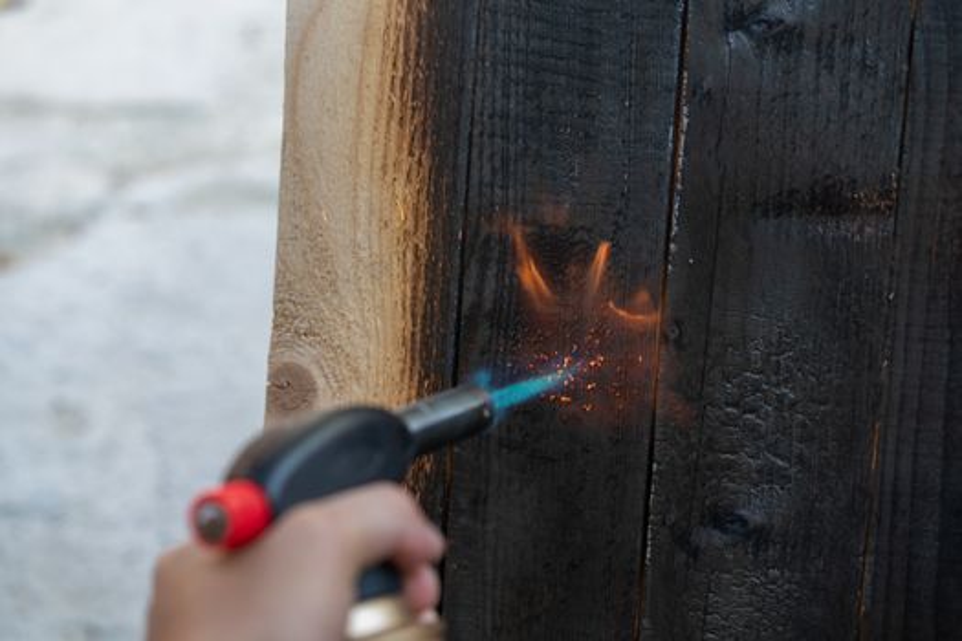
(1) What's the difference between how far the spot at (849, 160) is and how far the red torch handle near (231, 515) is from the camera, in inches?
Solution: From the viewpoint, the spot at (849, 160) is farther than the red torch handle near (231, 515) by approximately 8.9 inches.
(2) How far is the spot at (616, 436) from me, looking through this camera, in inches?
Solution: The spot at (616, 436) is at a depth of 33.9 inches.
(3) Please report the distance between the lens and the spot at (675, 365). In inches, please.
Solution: The spot at (675, 365) is at a depth of 33.5 inches.
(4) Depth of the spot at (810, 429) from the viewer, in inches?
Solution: The range from the camera to the spot at (810, 429) is 33.1 inches.
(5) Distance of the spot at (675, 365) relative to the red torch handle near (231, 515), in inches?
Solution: distance from the red torch handle near (231, 515) to the spot at (675, 365) is roughly 12.1 inches
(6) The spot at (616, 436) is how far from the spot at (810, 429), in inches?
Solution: The distance from the spot at (810, 429) to the spot at (616, 436) is 3.5 inches.
